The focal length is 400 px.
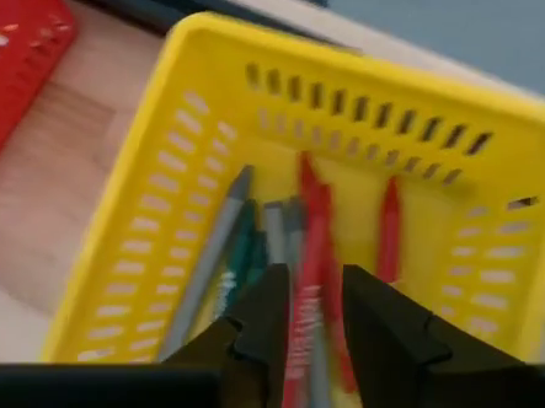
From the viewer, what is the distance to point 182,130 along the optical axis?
130mm

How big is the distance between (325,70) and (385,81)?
0.017 m

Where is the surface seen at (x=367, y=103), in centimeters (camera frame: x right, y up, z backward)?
(2.8, 3.0, -11.9)

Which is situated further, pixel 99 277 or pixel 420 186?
pixel 420 186

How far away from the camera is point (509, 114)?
0.100 meters

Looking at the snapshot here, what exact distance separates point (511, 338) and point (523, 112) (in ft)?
0.180

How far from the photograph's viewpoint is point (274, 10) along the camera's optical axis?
168 millimetres

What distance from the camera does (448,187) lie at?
0.141 meters

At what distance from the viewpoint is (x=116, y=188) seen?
114mm

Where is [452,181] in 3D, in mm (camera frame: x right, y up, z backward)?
(63, 8, -138)

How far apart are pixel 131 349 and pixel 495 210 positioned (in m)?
0.129

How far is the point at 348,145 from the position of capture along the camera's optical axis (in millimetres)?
143

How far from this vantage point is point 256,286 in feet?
0.293

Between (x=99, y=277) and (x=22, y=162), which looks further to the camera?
(x=22, y=162)

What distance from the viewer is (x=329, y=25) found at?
0.164 m

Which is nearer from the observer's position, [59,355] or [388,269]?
[59,355]

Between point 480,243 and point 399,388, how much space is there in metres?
0.070

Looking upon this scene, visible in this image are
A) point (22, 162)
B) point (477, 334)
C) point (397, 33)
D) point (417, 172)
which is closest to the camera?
point (477, 334)

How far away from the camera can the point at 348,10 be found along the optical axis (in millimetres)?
169

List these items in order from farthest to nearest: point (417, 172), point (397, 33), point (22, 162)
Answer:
point (22, 162) → point (397, 33) → point (417, 172)

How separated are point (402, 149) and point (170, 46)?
3.13 inches

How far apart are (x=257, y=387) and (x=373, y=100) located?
0.292ft

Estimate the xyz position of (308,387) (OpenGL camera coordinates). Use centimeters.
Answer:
(1.3, -6.6, -14.2)
